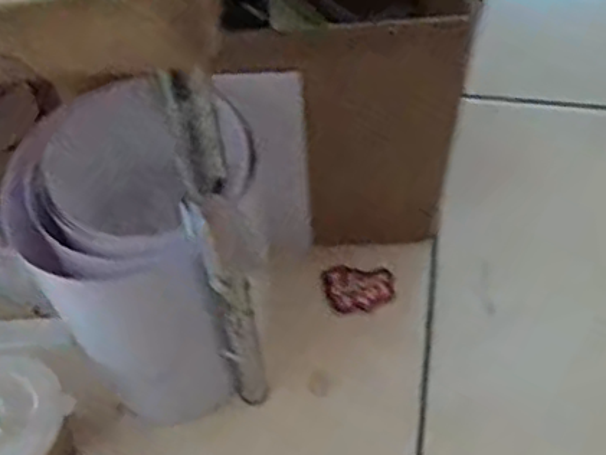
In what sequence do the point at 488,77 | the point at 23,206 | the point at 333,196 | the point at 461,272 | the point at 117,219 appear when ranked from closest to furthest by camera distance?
1. the point at 23,206
2. the point at 117,219
3. the point at 333,196
4. the point at 461,272
5. the point at 488,77

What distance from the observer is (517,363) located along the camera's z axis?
26.39 inches

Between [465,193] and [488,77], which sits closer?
[465,193]

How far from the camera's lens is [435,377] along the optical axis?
66.5 centimetres

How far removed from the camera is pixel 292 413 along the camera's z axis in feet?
2.137

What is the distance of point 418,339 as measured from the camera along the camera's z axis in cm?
68.0

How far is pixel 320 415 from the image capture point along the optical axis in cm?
65.1

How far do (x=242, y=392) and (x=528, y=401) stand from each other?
229mm

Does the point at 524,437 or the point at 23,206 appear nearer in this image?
the point at 23,206

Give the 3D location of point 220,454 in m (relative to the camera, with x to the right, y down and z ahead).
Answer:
(-0.065, 0.179, 0.641)

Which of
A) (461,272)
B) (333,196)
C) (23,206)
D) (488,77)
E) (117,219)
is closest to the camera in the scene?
(23,206)

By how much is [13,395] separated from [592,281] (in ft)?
1.520

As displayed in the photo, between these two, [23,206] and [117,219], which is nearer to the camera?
[23,206]

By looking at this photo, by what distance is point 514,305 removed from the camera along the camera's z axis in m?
0.685

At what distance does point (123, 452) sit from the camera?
2.106ft

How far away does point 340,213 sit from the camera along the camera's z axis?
64.5 cm

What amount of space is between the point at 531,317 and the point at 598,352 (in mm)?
58

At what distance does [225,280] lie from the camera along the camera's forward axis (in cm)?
46.8

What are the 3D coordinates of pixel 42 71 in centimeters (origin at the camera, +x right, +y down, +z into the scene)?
(-9.6, -5.8, 29.9)

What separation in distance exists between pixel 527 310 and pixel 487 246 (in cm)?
6.2

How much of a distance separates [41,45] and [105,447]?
0.433m

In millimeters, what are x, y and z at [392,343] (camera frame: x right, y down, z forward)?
(74, 96, 679)

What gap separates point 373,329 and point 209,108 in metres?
0.375
